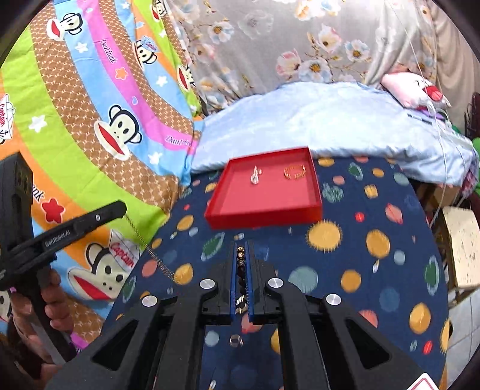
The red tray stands two inches high.
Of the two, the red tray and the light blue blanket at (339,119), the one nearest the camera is the red tray.
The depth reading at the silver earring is twenty inches.
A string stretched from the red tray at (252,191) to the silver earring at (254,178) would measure two inches.
